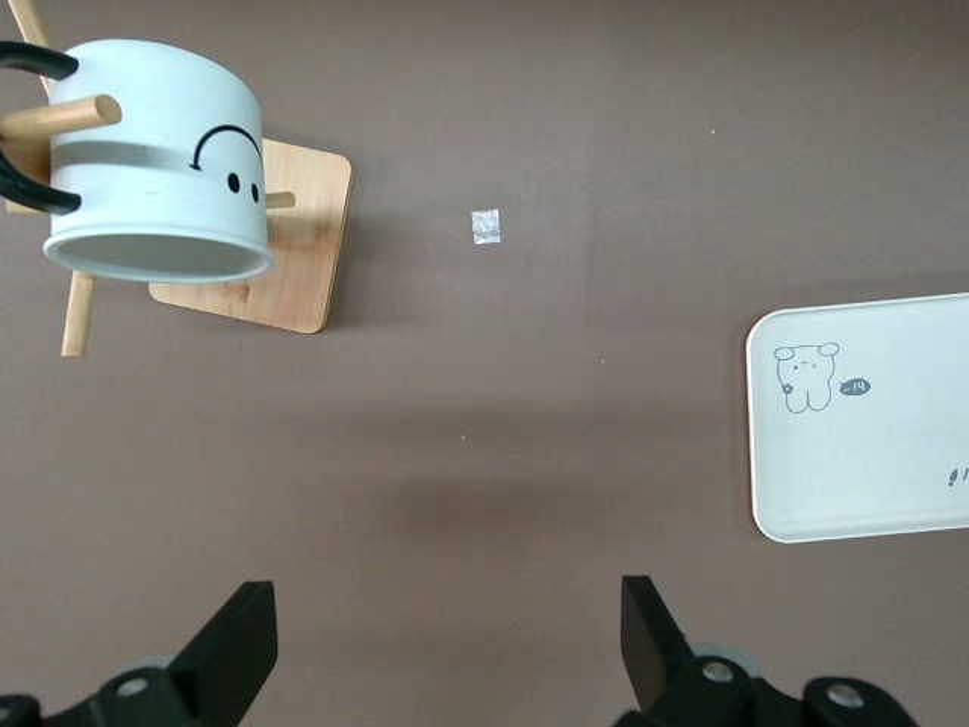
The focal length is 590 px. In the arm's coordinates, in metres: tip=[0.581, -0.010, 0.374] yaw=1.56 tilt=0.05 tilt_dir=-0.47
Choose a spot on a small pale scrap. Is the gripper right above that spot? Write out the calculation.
Small pale scrap: at (486, 226)
Going straight down, the gripper lands at: (487, 383)
Offset right in the image ~ 0.002 m
Offset up in the image ~ 0.142 m
Image right, in the arm's axes = (cos(yaw), sin(yaw)) = (cos(1.56), sin(1.56)) = (0.011, 1.000)
Image up, in the arm's axes = (-sin(yaw), cos(yaw)) = (-1.000, 0.011)
Move = offset right * image right + offset up * image up = 0.002 * (0.011, 1.000) + 0.142 * (-1.000, 0.011) = (-0.142, 0.004) m
Target = tip + move = (0.581, -0.010) + (-0.142, 0.004) = (0.439, -0.006) m
Length of the move = sqrt((-0.142)**2 + 0.004**2) = 0.142 m
Lined up (within 0.02 m)? 0.142 >= 0.02, so no
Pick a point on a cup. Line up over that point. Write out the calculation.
Cup: at (153, 197)
Going straight down, the gripper lands at: (487, 383)
Offset right in the image ~ -0.127 m
Offset up in the image ~ 0.125 m
Image right, in the arm's axes = (cos(yaw), sin(yaw)) = (cos(1.56), sin(1.56)) = (0.011, 1.000)
Image up, in the arm's axes = (-sin(yaw), cos(yaw)) = (-1.000, 0.011)
Move = offset right * image right + offset up * image up = -0.127 * (0.011, 1.000) + 0.125 * (-1.000, 0.011) = (-0.126, -0.126) m
Target = tip + move = (0.581, -0.010) + (-0.126, -0.126) = (0.455, -0.136) m
Length of the move = sqrt((-0.126)**2 + (-0.126)**2) = 0.178 m
Lined up already (within 0.02 m)? 0.178 >= 0.02, so no
